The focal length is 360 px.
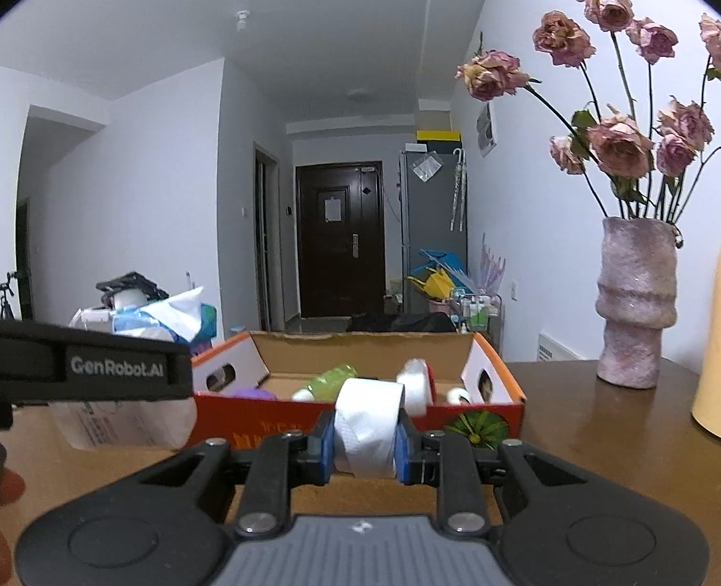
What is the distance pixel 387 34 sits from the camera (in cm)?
234.0

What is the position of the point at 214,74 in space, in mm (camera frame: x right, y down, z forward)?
(-1250, -1941, 2478)

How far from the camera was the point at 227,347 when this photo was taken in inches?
17.24

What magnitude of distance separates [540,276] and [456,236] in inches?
63.35

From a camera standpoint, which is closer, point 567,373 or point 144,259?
point 567,373

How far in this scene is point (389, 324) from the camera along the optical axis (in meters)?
1.568

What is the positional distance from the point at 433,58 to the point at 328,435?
3250mm

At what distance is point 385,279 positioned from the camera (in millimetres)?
4811

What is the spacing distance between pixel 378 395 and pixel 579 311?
1176mm

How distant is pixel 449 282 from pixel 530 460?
8.467 feet

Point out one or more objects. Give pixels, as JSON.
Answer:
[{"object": "green bottle", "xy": [332, 381]}]

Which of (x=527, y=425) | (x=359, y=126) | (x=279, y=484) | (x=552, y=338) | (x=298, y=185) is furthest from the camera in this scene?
(x=298, y=185)

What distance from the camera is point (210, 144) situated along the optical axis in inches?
100.66

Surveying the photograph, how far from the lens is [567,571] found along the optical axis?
0.034 meters

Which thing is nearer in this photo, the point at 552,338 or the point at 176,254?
the point at 552,338

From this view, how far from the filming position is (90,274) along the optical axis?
2.719 m

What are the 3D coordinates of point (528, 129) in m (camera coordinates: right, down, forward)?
(0.766, -0.780, 1.396)

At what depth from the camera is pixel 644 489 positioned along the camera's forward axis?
0.622 feet
